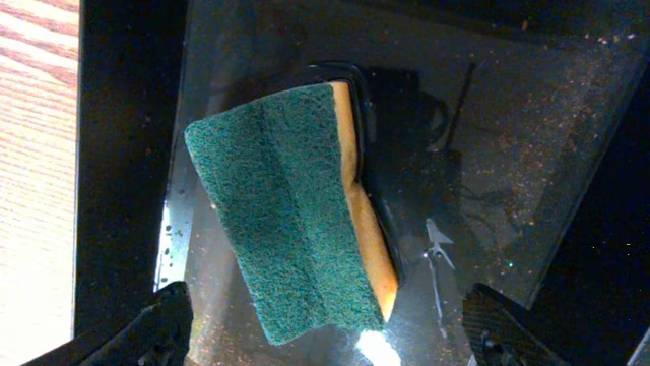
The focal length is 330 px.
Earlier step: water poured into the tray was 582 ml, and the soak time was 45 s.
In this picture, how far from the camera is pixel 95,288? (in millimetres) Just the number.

125

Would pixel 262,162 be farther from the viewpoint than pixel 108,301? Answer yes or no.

No.

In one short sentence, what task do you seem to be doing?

I seem to be about to pick up a sponge, probably to clean the wet, dirty black tray it is lying in.

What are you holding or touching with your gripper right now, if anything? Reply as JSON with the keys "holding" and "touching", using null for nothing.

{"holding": null, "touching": null}

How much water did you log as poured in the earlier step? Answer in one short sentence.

I logged 582 ml of water poured in.

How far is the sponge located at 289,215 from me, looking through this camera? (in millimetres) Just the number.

111

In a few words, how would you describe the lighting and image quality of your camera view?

Dark and grainy, with bright reflections.

